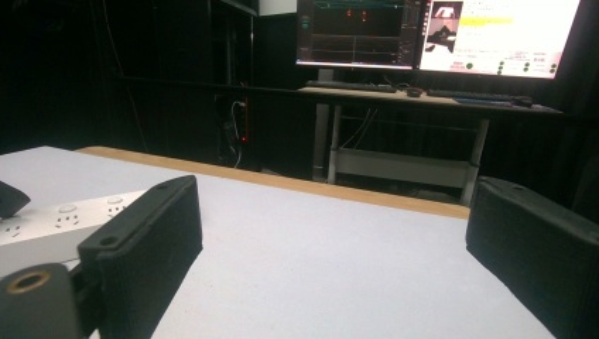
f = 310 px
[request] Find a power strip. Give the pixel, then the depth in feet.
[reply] x=57, y=218, 1.0 ft
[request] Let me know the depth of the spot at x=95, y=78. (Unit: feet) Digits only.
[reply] 4.6
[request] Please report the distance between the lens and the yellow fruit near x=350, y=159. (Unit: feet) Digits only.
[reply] not in this picture
